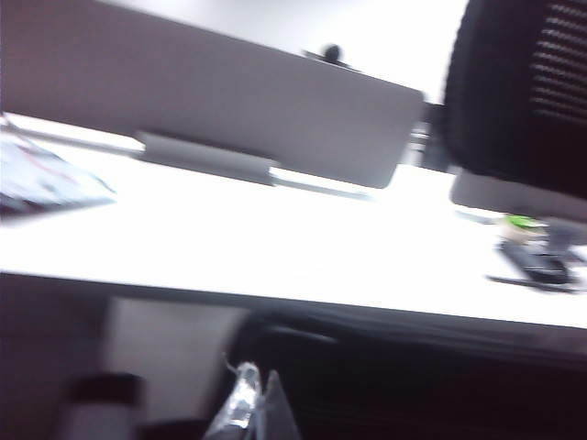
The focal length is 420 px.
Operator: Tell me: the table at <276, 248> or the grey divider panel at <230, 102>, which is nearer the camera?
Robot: table
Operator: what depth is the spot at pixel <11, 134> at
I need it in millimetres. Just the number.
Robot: 939
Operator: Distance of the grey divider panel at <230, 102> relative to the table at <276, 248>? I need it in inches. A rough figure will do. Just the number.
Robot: 21
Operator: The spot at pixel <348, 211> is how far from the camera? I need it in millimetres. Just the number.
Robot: 1117
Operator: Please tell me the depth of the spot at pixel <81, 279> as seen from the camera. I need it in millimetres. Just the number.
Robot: 511
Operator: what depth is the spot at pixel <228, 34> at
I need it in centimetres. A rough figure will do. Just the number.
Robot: 105
